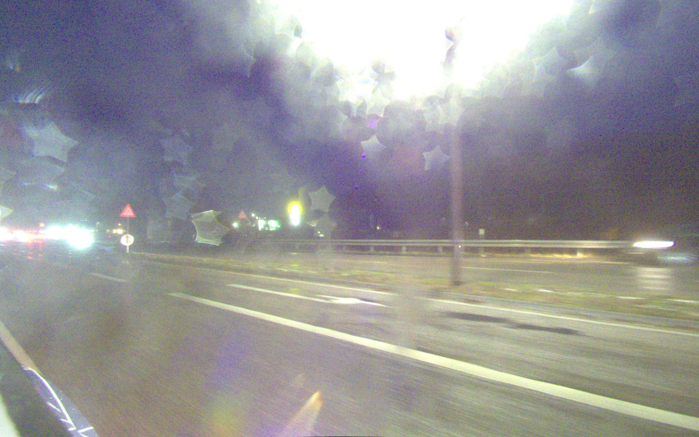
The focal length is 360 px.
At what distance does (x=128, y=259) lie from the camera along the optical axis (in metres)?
18.4

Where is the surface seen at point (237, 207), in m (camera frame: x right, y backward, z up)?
(-8.14, -27.82, 0.70)

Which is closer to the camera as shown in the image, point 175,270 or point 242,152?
point 242,152

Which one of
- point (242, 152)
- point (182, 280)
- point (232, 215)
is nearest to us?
point (242, 152)

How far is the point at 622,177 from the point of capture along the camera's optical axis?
60.1 feet

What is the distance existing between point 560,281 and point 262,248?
2656 centimetres

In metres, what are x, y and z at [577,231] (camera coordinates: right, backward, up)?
(12.16, -18.91, -0.69)

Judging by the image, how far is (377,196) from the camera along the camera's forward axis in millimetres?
50553

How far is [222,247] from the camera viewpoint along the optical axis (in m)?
30.1

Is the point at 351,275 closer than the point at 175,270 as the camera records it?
Yes

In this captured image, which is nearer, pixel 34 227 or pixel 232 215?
pixel 232 215

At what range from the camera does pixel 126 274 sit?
1175cm

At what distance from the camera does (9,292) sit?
8.45 metres

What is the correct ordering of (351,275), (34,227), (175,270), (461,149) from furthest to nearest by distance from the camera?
(34,227) → (175,270) → (351,275) → (461,149)

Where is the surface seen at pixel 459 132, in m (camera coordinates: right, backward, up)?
(2.58, -8.10, 1.83)

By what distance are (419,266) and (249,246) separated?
23.0m

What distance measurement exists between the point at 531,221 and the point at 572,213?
338 cm

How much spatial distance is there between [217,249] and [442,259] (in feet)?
67.5

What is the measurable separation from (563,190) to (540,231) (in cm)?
4610

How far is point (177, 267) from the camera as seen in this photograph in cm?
1388

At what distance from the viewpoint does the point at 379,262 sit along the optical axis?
1513 centimetres

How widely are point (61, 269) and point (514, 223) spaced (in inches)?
817

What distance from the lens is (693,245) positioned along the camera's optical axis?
11860 millimetres
